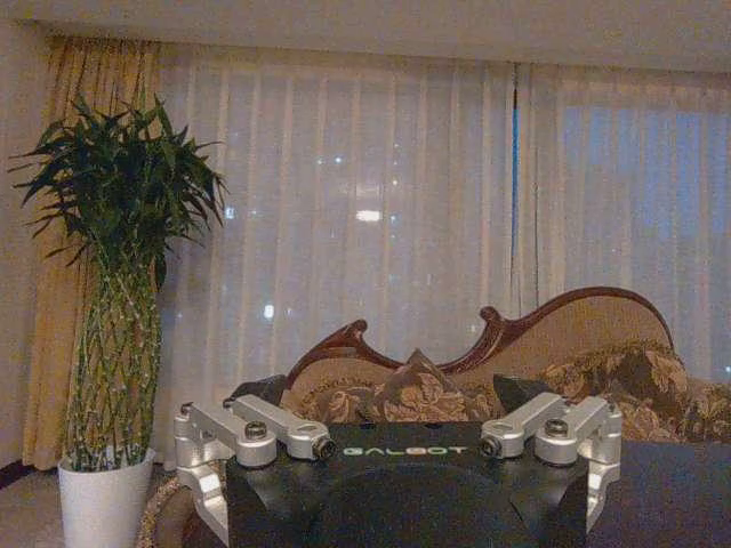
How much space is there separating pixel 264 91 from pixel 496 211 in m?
1.50

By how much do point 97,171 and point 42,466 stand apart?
1.67 m

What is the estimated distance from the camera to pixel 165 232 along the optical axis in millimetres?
1833

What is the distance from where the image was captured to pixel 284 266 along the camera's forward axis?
2.55m

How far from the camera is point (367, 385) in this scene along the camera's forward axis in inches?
65.74

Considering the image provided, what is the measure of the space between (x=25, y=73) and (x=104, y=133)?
1.06m

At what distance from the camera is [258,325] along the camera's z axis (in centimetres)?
253.3

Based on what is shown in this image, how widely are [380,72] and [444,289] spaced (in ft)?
4.29

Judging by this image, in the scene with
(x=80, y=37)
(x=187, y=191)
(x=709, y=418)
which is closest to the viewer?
(x=709, y=418)

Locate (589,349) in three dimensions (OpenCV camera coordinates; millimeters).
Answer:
(895, 285, 1808)

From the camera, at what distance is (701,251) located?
2632 mm

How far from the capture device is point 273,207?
255.6 centimetres

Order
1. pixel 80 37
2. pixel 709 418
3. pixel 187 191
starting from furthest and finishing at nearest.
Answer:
pixel 80 37 > pixel 187 191 > pixel 709 418

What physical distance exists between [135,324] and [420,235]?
1519 millimetres

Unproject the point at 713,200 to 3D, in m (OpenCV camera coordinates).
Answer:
(2.056, -0.470, 2.660)

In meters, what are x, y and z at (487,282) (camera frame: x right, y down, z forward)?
(0.682, 0.018, 2.577)

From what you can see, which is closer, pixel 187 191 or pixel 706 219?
pixel 187 191

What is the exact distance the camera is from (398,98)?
2592 mm

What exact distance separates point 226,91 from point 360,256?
1.21 metres

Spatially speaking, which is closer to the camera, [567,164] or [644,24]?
[644,24]

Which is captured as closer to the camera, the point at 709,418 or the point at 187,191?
the point at 709,418

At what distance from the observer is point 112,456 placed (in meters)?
1.76

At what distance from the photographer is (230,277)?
8.311 ft
